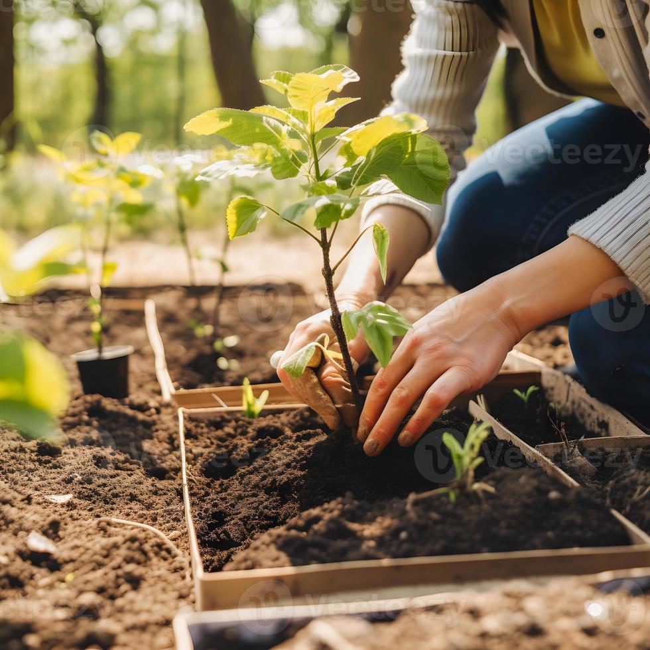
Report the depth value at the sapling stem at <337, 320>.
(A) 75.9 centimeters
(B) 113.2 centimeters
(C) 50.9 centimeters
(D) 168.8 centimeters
(B)
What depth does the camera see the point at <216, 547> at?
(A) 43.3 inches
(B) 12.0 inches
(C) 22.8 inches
(A)
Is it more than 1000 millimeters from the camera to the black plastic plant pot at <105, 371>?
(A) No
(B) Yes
(B)
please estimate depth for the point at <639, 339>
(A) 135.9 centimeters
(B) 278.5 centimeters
(A)
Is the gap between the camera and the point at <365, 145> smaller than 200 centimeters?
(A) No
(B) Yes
(B)
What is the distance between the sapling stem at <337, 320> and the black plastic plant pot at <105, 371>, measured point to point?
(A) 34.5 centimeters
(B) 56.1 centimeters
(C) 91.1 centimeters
(B)
